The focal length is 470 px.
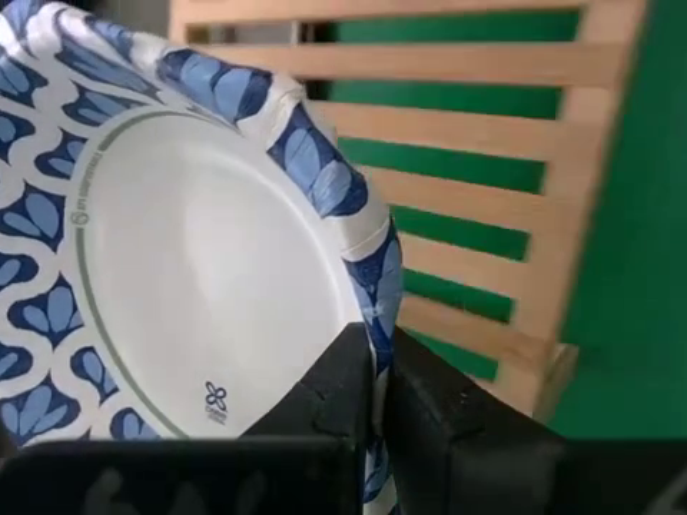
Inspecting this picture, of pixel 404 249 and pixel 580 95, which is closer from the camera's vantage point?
pixel 580 95

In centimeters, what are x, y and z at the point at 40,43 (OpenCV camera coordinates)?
(-7.1, -5.0, 10.6)

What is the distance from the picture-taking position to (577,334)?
34.2 centimetres

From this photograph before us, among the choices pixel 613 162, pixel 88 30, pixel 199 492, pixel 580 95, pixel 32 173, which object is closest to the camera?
pixel 199 492

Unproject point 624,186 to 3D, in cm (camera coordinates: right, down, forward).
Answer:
(18.8, -4.7, 31.4)

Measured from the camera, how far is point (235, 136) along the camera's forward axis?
0.12 m

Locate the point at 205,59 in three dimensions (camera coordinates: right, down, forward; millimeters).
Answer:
(-28, -41, 94)

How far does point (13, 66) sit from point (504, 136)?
0.519 ft

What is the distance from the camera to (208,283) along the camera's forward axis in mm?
144

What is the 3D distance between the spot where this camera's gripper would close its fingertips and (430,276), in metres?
0.11

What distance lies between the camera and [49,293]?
0.500 ft

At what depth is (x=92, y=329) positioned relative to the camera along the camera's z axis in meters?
0.16

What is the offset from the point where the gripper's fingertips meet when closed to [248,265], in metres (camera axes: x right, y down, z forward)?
(-0.035, -0.018, 0.025)

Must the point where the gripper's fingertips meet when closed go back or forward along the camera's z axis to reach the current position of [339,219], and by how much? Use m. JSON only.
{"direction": "back", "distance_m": 0.022}

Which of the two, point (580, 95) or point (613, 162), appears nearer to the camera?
point (580, 95)

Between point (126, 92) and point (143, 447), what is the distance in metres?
0.11

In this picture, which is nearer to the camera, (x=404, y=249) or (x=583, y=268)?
(x=404, y=249)

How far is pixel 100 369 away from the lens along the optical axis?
0.16m

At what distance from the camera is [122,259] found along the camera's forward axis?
6.06 inches

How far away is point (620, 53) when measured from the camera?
156 mm

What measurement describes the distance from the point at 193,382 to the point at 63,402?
1.80 inches

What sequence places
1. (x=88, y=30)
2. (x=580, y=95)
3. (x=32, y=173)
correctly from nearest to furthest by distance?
(x=88, y=30) → (x=32, y=173) → (x=580, y=95)

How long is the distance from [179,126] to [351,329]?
0.242 feet

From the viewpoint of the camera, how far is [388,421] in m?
0.09

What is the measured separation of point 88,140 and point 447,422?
0.13 metres

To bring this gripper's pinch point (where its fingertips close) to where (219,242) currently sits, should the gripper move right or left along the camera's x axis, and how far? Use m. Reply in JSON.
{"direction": "left", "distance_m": 0.044}

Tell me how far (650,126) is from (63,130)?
329 millimetres
